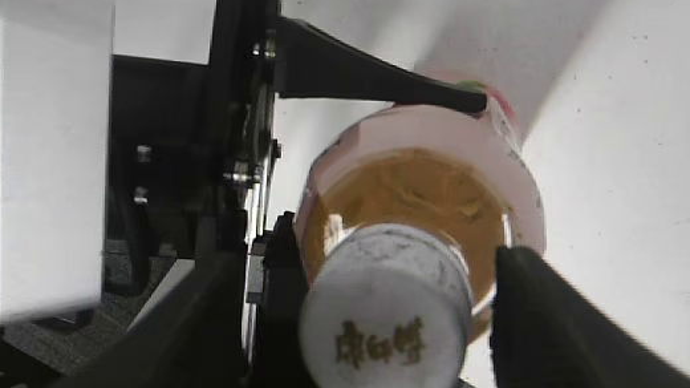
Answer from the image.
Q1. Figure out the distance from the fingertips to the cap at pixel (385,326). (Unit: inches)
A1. 0.6 inches.

